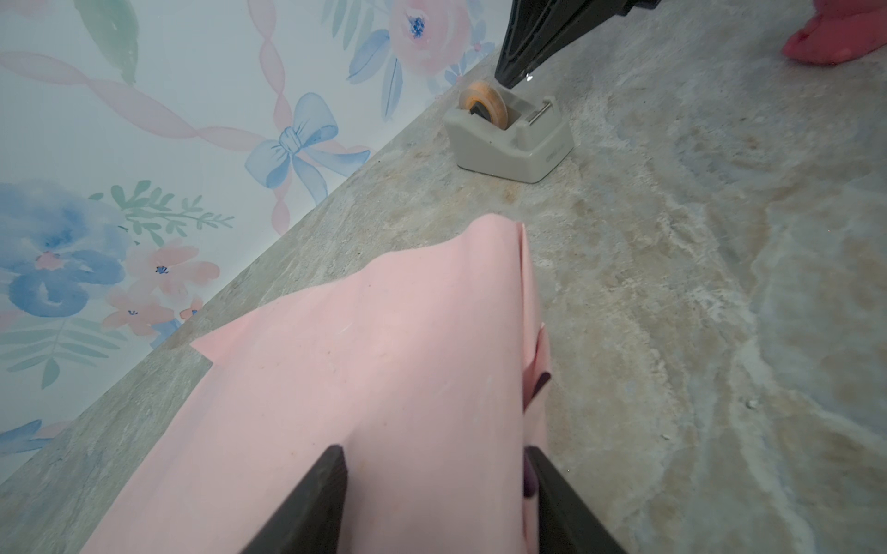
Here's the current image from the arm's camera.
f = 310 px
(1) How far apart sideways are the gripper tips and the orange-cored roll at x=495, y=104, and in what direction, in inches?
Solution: About 1.9 in to the right, I think.
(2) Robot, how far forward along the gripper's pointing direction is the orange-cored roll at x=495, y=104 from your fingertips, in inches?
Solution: I'd say 9.4 in.
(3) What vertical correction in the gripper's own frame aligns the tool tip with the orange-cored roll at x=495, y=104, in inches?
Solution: The gripper should go 3.7 in up.
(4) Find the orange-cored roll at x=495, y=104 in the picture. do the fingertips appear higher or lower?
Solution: The fingertips are lower in the picture.
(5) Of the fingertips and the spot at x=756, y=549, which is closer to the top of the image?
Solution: The fingertips are closer to the top edge than the spot at x=756, y=549.
